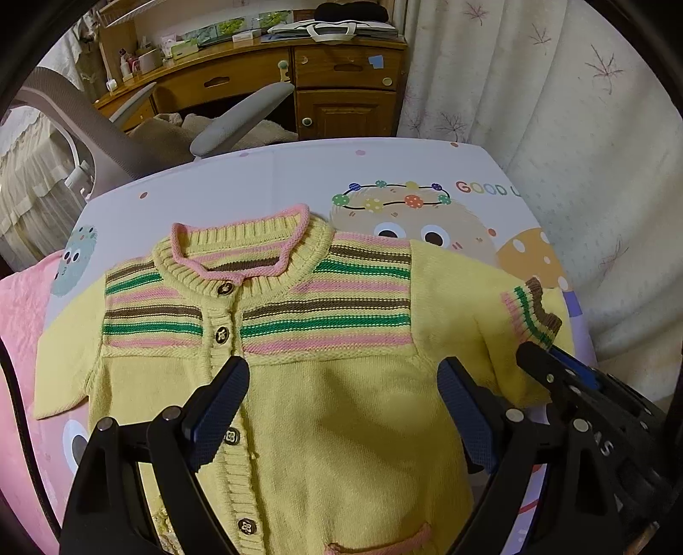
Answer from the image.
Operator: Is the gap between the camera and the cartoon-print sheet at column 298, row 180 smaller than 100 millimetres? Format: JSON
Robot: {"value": false}
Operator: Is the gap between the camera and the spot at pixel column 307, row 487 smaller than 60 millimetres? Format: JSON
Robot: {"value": false}
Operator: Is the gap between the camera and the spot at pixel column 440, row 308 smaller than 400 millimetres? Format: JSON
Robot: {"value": true}
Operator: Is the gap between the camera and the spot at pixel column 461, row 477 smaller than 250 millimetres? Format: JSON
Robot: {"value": true}
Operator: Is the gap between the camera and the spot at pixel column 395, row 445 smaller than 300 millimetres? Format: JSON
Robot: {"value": true}
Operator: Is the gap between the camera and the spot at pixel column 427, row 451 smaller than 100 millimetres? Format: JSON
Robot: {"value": false}
